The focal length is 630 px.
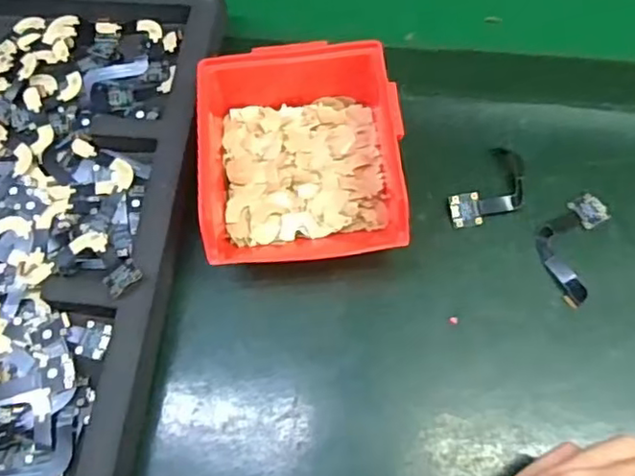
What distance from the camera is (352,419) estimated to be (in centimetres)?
37.4

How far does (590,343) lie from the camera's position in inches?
15.30

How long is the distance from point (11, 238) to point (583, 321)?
0.36 m

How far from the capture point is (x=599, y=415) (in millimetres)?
372

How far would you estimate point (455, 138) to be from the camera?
449mm

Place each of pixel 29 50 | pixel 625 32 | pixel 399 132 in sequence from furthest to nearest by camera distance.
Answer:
pixel 625 32
pixel 29 50
pixel 399 132

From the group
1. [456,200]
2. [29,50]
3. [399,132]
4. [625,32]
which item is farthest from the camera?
[625,32]

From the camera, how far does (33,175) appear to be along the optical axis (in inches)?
16.71

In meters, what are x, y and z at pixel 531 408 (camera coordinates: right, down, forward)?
(0.123, 0.097, 0.375)

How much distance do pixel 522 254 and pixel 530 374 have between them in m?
0.07

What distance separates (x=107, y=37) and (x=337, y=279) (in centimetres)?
25.9

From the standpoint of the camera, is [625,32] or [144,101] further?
[625,32]

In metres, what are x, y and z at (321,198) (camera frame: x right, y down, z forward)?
(0.003, -0.027, 0.414)

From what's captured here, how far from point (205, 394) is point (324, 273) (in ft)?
0.34

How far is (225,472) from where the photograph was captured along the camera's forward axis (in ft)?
1.20

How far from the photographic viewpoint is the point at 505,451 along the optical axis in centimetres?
36.4

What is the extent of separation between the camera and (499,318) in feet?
1.30

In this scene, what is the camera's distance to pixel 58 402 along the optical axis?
14.66 inches

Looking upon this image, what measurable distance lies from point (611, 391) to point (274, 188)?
0.24 m

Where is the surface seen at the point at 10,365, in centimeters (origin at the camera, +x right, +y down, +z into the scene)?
(-18.3, 7.5, 38.1)

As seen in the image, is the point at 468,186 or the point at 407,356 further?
the point at 468,186

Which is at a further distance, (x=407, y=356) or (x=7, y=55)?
(x=7, y=55)

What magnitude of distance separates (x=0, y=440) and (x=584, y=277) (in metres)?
0.36
